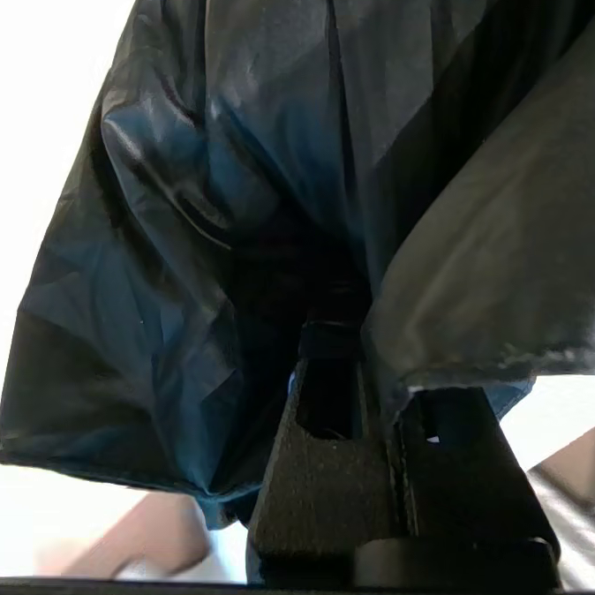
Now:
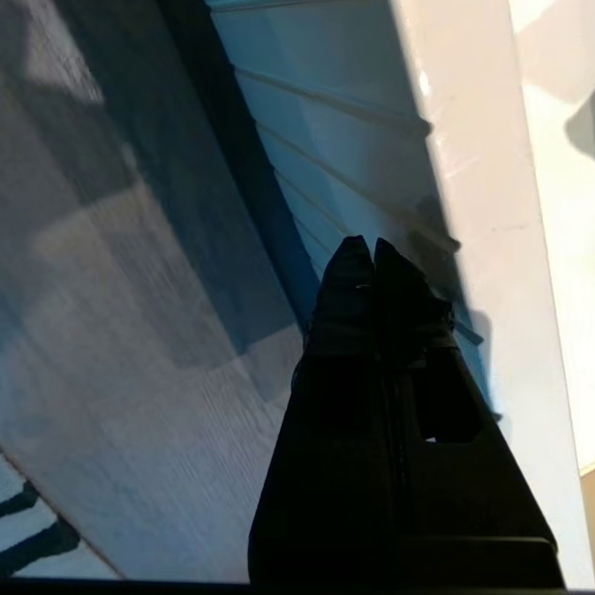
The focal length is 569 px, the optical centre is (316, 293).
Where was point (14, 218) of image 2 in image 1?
out of view
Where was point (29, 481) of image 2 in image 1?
out of view
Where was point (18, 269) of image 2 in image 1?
out of view
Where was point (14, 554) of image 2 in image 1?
out of view
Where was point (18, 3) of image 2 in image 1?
out of view
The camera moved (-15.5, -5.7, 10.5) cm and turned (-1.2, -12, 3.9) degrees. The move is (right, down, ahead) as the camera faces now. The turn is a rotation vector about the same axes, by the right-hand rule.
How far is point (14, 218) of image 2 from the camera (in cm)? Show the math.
In image 1: out of view, so can't triangulate
Depth: about 45.6 cm
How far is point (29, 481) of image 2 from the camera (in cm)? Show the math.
In image 1: out of view, so can't triangulate
Depth: about 54.2 cm
